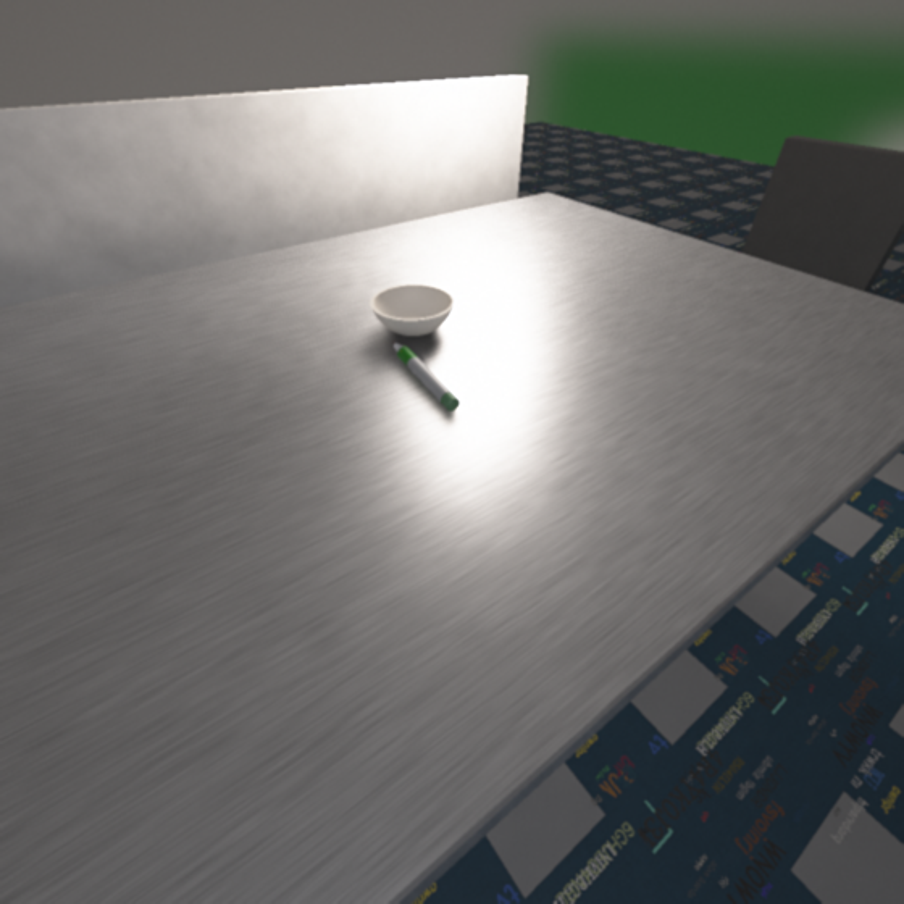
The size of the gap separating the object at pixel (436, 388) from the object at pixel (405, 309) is 1.4 cm.
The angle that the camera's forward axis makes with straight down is 49 degrees.
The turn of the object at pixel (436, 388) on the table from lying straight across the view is 60 degrees.
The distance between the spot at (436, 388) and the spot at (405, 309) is 16.8 cm.
